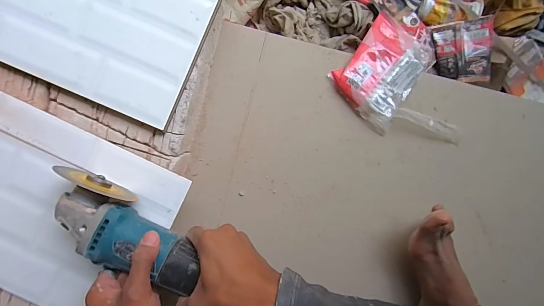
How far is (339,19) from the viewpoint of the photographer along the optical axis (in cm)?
51.5

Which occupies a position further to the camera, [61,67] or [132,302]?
[61,67]

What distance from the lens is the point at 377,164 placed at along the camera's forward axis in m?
0.507

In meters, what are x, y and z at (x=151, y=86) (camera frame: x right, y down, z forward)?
(-0.163, -0.089, 0.411)

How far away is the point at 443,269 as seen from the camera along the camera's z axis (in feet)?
1.383

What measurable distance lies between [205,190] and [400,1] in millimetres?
476

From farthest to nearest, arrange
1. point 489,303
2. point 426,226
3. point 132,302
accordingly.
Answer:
1. point 489,303
2. point 426,226
3. point 132,302

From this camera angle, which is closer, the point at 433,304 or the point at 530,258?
the point at 433,304

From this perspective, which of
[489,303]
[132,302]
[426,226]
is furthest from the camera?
[489,303]

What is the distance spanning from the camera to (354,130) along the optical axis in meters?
0.509

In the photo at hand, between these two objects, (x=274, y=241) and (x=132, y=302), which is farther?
(x=274, y=241)

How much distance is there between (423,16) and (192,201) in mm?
523

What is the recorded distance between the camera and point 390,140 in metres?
0.506

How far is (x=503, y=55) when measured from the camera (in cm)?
51.1

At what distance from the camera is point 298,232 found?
50.5cm

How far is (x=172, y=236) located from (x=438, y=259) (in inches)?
14.23

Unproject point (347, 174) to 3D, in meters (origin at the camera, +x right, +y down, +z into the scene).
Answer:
(0.127, 0.036, 0.512)

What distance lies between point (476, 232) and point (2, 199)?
0.724 metres

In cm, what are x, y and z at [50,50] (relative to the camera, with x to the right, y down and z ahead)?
(-30.0, -13.9, 41.4)

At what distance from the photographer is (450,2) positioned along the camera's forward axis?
0.538 metres

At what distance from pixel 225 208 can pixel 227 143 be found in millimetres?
107

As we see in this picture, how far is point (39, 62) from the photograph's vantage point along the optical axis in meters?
0.414

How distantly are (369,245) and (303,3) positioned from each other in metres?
0.435
